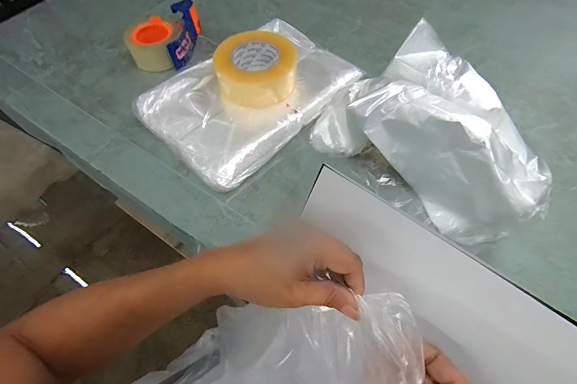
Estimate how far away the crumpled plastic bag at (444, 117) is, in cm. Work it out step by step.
Edges: (355, 82), (508, 234)
Real size ≈ 30.5 cm
Size in pixels = √((508 - 355)² + (234 - 82)²) = 216 px
Focal length ≈ 310 px
Distance from the camera = focal length · real size / size in pixels = 310 · 30.5 / 216 = 43.8 cm
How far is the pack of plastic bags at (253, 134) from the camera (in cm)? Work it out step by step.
Edges: (177, 153), (308, 37)
Real size ≈ 30.0 cm
Size in pixels = √((308 - 177)² + (153 - 37)²) = 175 px
Distance from the camera = focal length · real size / size in pixels = 310 · 30.0 / 175 = 53.1 cm
